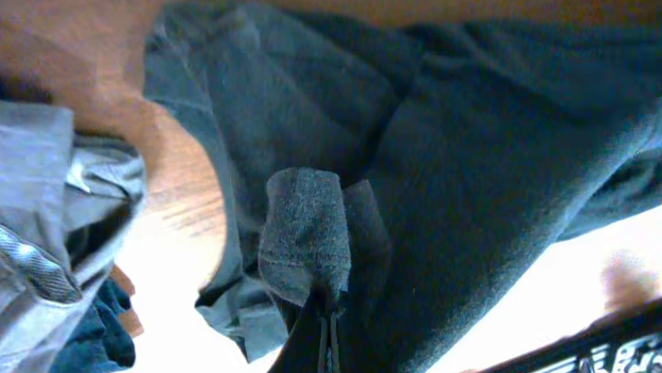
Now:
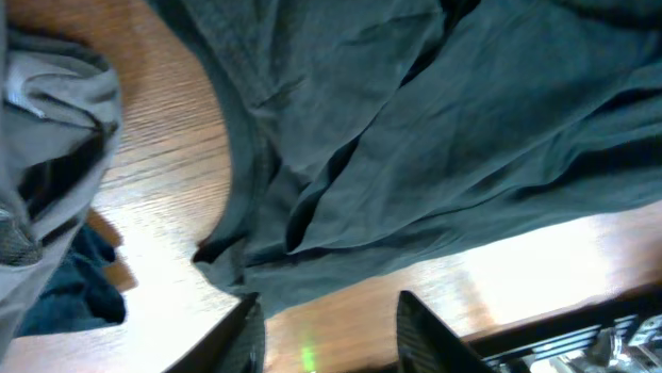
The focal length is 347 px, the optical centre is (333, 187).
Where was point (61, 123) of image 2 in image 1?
[101, 195]
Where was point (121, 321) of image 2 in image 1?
[131, 365]
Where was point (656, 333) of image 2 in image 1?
[631, 361]
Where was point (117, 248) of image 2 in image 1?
[131, 297]
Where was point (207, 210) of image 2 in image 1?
[207, 260]
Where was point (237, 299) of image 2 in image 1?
[233, 341]
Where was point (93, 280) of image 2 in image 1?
[110, 327]
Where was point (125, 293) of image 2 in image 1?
[135, 339]
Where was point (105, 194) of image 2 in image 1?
[127, 250]
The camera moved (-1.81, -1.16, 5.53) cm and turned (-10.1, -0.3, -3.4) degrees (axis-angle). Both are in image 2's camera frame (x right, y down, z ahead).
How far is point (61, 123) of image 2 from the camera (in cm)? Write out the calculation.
In image 1: (101, 195)
Lens distortion: small
Corrected for the turn = (101, 195) rotated by (10.1, 0.3, 3.4) degrees = (102, 120)
Parallax in x = 102 - 61 = 41 px
Pixels from centre = 102 - 333 = -231 px
Depth = (focal length * move right - pixels from centre * move ahead) / parallax = (347 * (-1.81) - (-231) * 5.53) / 41 = (-628.07 - (-1277.43)) / 41 = 649.36 / 41 = 15.8 cm
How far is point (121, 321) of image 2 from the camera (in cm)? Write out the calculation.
In image 1: (131, 365)
Lens distortion: small
Corrected for the turn = (131, 365) rotated by (10.1, 0.3, 3.4) degrees = (139, 282)
Parallax in y = 282 - 321 = -39 px
Pixels from centre = 282 - 187 = 95 px
Depth = (focal length * move down - pixels from centre * move ahead) / parallax = (347 * (-1.16) - 95 * 5.53) / (-39) = (-402.52 - 525.35) / (-39) = -927.87 / (-39) = 23.8 cm
